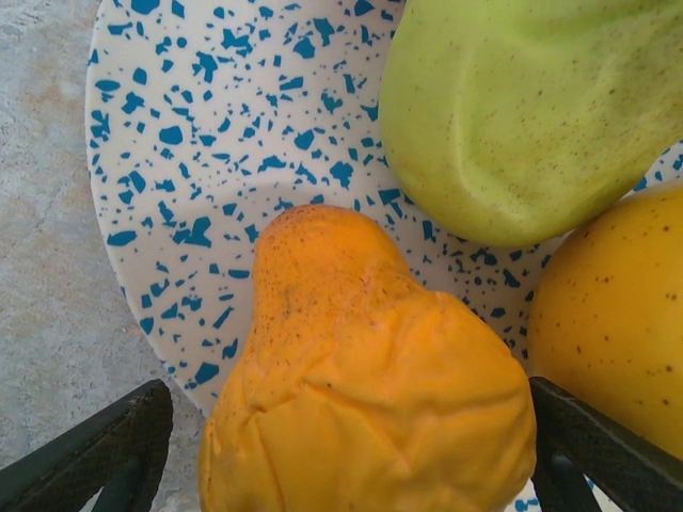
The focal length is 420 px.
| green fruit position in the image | (522, 118) |
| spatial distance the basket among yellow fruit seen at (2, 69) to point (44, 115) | no basket among yellow fruit in view |
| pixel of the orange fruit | (364, 395) |
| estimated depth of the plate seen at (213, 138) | 123 mm |
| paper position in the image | not found |
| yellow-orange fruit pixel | (614, 320) |
